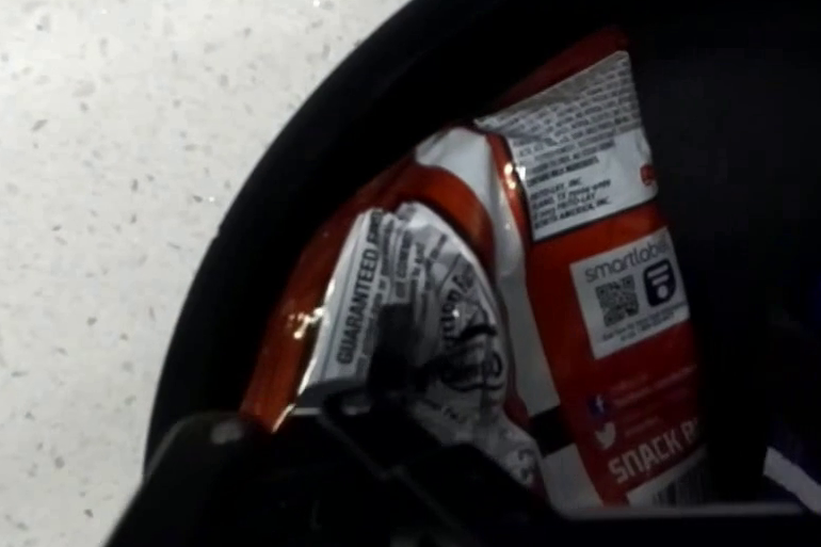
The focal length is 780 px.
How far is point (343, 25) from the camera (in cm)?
20.7
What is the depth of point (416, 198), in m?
0.161
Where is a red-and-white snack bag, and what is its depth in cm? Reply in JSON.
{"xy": [500, 236], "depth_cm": 16.9}
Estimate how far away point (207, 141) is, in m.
0.209
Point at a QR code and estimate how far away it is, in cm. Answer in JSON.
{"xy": [618, 302], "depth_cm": 18.3}
